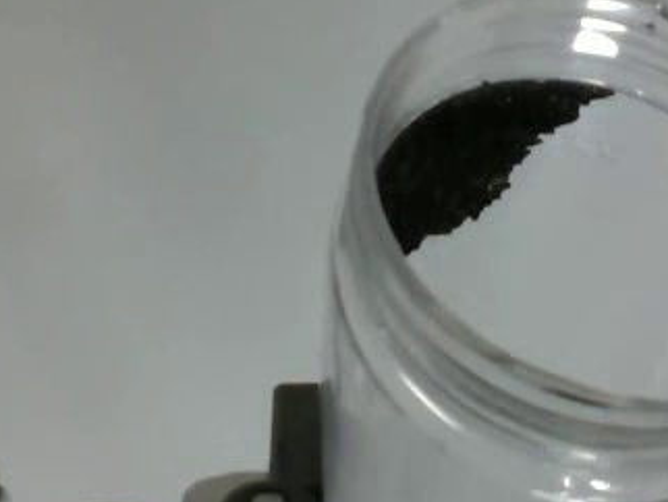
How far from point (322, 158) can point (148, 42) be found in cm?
15.8

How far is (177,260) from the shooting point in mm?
947

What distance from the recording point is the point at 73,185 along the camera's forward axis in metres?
0.95

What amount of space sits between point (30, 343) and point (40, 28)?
241mm

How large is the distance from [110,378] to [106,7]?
281 millimetres

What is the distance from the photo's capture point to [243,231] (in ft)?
3.08

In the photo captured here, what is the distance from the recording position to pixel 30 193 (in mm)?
959

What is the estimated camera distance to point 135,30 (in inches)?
37.10

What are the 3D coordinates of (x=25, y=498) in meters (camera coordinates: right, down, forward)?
(-0.240, 0.194, 0.971)

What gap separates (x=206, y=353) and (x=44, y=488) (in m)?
0.17

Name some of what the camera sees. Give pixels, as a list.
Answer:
- clear jar [579,353]

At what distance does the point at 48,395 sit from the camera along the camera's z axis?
0.96 metres

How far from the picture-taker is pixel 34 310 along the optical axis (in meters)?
0.96

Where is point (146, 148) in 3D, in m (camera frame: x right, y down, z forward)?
(-0.141, -0.077, 0.945)

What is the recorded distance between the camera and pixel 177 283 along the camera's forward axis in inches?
37.32
